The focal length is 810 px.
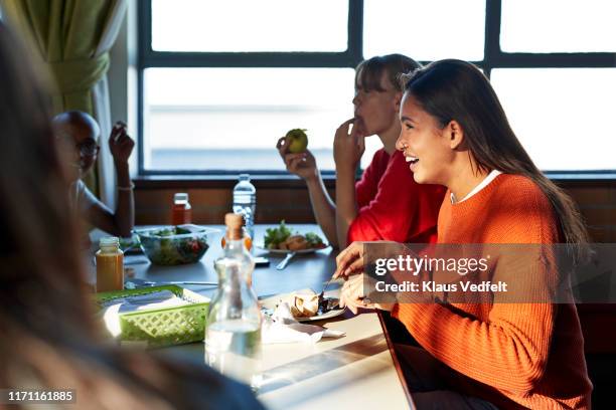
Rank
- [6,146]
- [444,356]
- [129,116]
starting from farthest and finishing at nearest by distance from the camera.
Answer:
1. [129,116]
2. [444,356]
3. [6,146]

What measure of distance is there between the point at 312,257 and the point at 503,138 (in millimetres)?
900

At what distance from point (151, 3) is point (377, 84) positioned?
1.79 meters

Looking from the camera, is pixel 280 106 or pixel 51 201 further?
pixel 280 106

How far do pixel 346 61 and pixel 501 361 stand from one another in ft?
8.78

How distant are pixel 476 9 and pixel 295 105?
976mm

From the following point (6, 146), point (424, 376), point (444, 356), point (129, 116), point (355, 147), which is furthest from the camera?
point (129, 116)

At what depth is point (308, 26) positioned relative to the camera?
12.7 feet

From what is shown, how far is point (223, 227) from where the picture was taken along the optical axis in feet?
9.77

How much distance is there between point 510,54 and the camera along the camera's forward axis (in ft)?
12.7

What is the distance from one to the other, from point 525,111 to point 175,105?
175cm

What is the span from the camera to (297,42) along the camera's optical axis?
3.89m

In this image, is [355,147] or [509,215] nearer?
[509,215]

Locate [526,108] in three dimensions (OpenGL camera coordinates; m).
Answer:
(1.10, 0.49, -4.09)

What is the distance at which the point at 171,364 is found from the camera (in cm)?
47

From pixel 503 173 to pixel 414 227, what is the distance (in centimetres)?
73

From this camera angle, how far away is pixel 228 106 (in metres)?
4.16

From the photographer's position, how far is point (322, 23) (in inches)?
152

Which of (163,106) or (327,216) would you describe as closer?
(327,216)

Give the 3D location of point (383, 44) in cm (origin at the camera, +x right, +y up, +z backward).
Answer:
(36, 77, -388)

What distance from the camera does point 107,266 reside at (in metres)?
1.67

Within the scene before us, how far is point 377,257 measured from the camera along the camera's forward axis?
5.83ft

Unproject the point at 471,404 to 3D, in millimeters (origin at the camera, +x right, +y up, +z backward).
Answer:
(296, -362, -1476)
